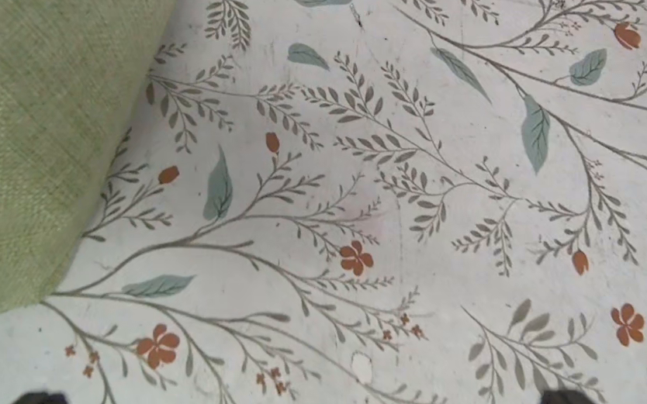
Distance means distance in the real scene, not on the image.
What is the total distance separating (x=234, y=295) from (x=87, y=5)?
0.124 metres

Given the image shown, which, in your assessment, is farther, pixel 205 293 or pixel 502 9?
pixel 502 9

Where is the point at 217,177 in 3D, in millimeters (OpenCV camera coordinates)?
(-49, -12, 238)

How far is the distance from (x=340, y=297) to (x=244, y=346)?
0.145 ft

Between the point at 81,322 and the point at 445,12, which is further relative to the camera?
the point at 445,12

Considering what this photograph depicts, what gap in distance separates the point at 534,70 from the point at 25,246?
0.249 meters

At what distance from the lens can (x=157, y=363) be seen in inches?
8.58

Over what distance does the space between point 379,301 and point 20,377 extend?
14.5 cm

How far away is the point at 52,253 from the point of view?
0.652 ft

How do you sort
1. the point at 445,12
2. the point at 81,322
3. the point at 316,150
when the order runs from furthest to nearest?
the point at 445,12, the point at 316,150, the point at 81,322

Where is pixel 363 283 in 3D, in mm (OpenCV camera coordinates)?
(17, 32, 235)

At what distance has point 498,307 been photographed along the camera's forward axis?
0.787 ft

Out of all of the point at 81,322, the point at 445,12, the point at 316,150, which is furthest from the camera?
the point at 445,12

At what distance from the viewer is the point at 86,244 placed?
0.740 feet

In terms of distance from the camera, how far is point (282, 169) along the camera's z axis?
0.243m

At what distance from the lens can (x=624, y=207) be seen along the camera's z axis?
0.854ft

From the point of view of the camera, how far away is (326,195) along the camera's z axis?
0.796 ft

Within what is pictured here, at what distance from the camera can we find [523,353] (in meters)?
0.236

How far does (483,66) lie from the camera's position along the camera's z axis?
27.0 centimetres

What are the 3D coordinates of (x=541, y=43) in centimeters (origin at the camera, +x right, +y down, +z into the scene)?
(11.9, -8.2, 27.9)

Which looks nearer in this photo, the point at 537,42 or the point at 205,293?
the point at 205,293

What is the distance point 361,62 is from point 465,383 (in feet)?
0.480

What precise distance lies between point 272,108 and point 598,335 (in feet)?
0.577
